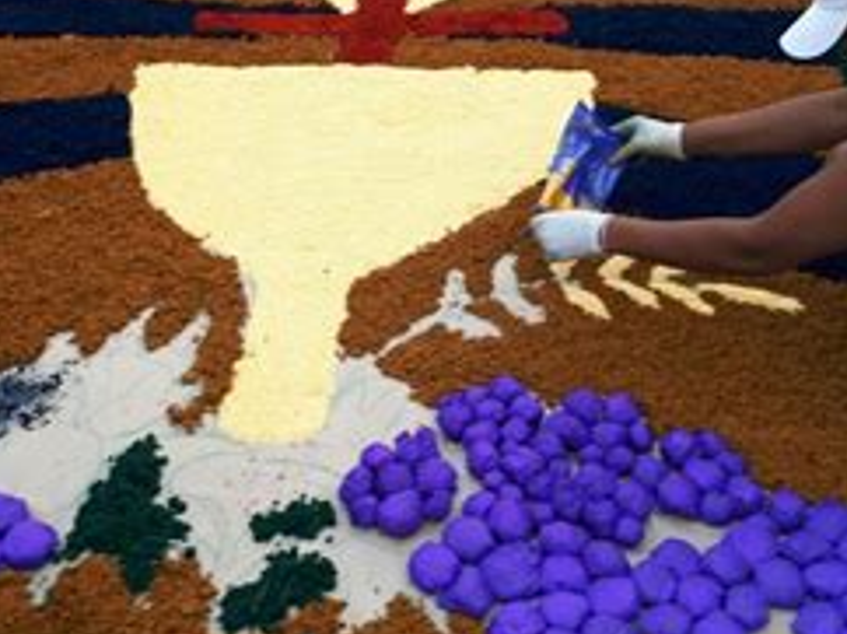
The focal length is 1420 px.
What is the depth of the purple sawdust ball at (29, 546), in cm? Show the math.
Opposite edges: (0, 543), (59, 543)
Real size ≈ 9.2 cm
Apparent size = 59 - 0 = 59 px
Distance from the camera = focal length * real size / apparent size = 1420 * 9.2 / 59 = 221.4 cm
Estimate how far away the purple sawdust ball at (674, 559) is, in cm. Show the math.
Opposite edges: (656, 545), (699, 569)
Real size ≈ 7.3 cm
Apparent size = sqrt((699 - 656)^2 + (569 - 545)^2) = 49 px
Distance from the camera = focal length * real size / apparent size = 1420 * 7.3 / 49 = 211.6 cm
